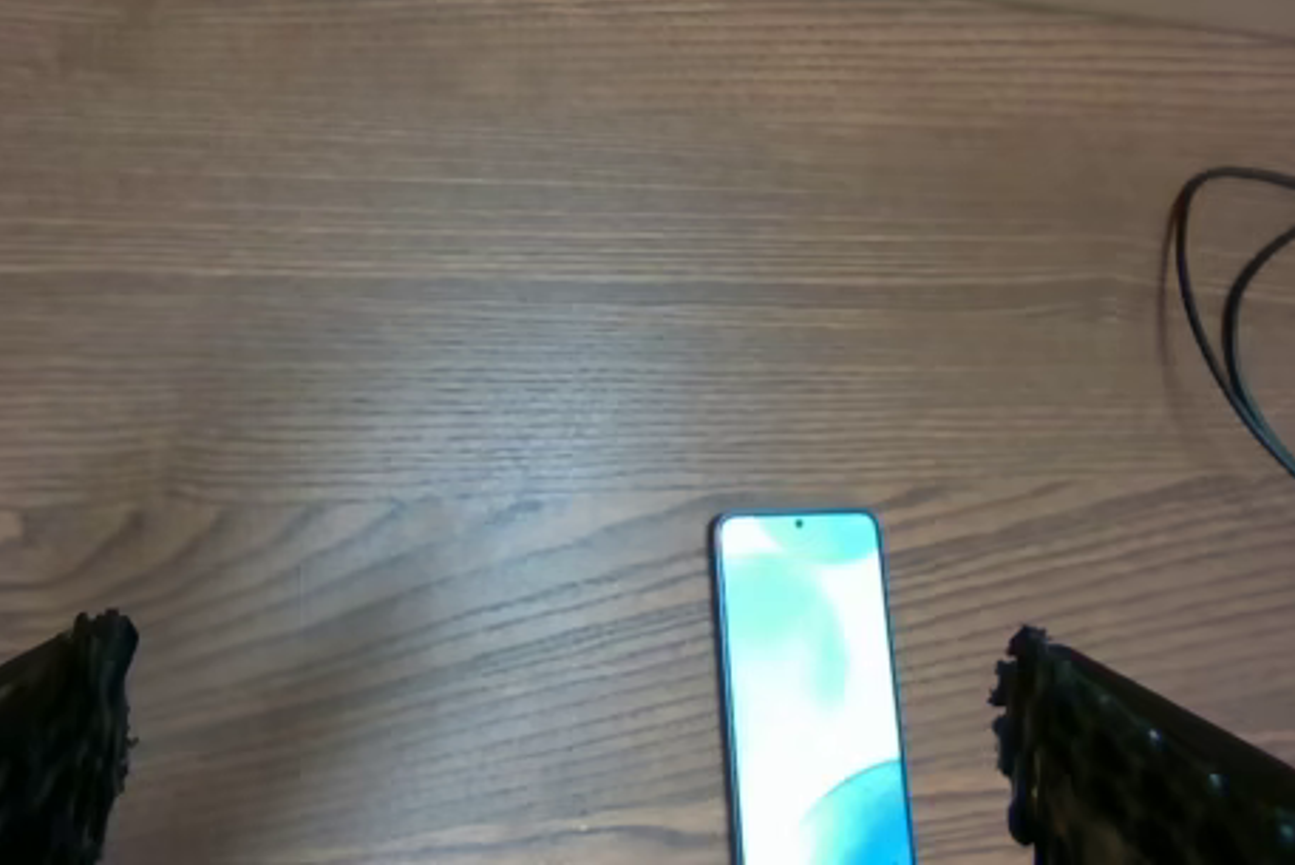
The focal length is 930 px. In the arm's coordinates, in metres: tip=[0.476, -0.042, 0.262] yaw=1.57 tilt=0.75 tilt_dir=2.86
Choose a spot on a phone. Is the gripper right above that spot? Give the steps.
Phone: pixel (820, 812)
Where the gripper would land: (385, 622)
Offset right in the picture ≈ 0.172 m
Offset up in the picture ≈ -0.071 m
Picture right, in the arm's axes = (cos(yaw), sin(yaw)) = (cos(1.57), sin(1.57)) = (0.001, 1.000)
Picture up, in the arm's axes = (-sin(yaw), cos(yaw)) = (-1.000, 0.001)
Move = offset right × picture right + offset up × picture up = 0.172 × (0.001, 1.000) + (-0.071) × (-1.000, 0.001) = (0.071, 0.172) m
Target = tip + move = (0.476, -0.042) + (0.071, 0.172) = (0.547, 0.130) m
Distance to move = √(0.071² + 0.172²) = 0.186 m
Lined up (within 0.02 m)? 0.186 ≥ 0.02, so no
